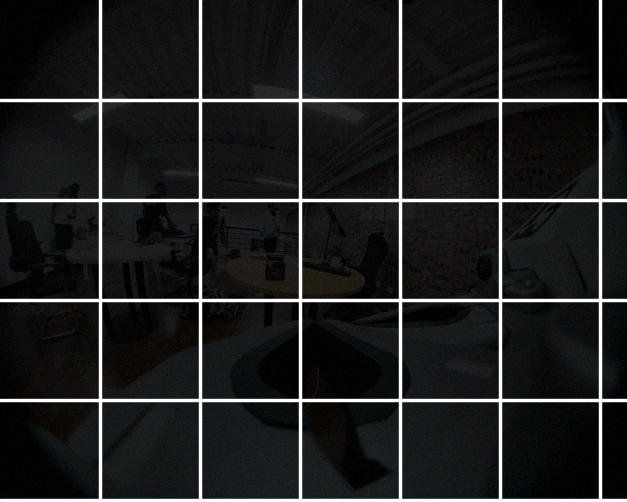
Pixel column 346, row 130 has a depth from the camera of 2.12 meters.
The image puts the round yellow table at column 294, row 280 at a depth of 0.80 meters.
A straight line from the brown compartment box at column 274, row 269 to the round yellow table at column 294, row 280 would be 0.13 meters long.
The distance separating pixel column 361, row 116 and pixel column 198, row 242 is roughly 2.37 meters.
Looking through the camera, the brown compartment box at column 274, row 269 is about 0.76 meters away.
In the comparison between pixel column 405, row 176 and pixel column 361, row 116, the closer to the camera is pixel column 361, row 116.
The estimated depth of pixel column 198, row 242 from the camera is 1.44 meters.
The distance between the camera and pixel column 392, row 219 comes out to 2.05 meters.
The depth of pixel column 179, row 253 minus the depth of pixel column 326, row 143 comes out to -1.53 meters.
